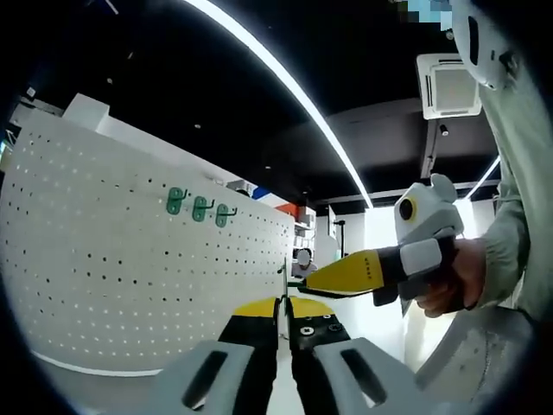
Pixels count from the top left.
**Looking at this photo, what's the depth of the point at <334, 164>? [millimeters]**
~3638 millimeters.

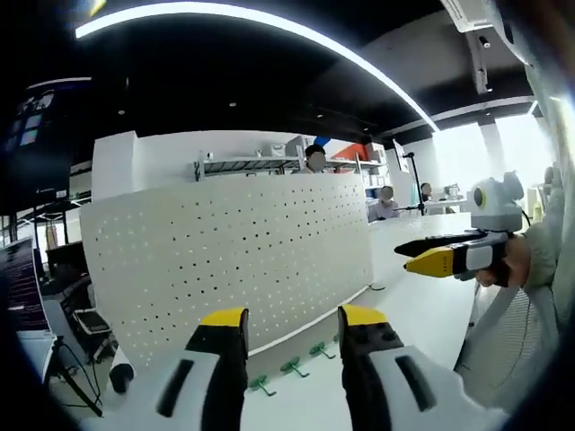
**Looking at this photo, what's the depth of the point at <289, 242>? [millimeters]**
~403 millimeters.

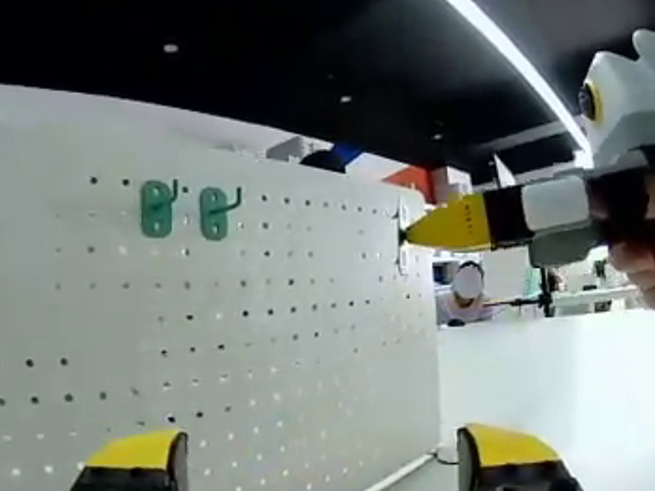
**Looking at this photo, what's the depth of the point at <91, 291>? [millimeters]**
~242 millimeters.

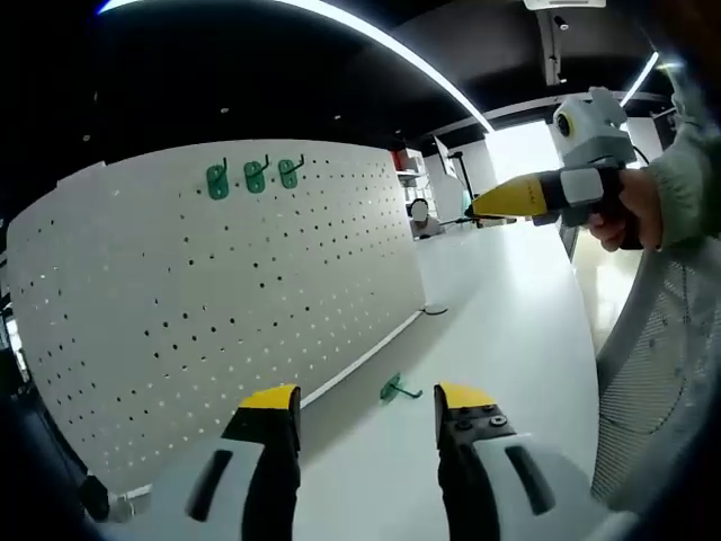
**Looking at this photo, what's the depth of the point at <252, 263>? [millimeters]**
~261 millimeters.

